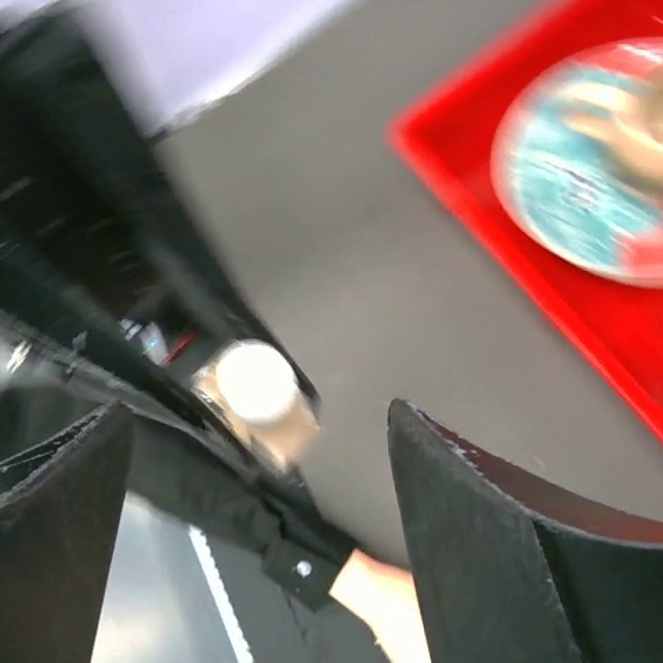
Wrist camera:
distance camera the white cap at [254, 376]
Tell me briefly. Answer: The distance between the lens and the white cap at [254, 376] is 147 mm.
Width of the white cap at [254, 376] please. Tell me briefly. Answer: Edge to edge, the white cap at [254, 376] spans 21 mm.
